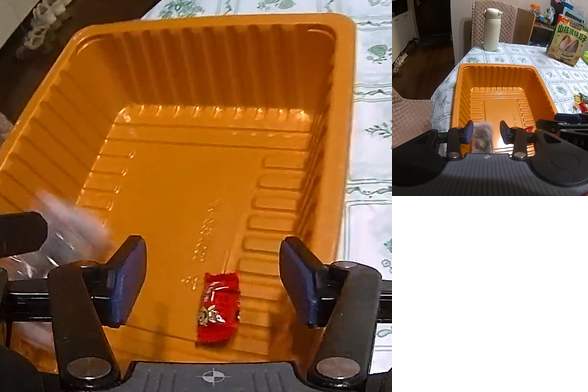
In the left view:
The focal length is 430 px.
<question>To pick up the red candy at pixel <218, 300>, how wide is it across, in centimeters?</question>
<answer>2.1 centimeters.</answer>
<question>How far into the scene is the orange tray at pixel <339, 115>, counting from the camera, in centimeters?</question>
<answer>20.6 centimeters.</answer>
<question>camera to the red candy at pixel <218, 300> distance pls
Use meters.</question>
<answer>0.206 meters.</answer>
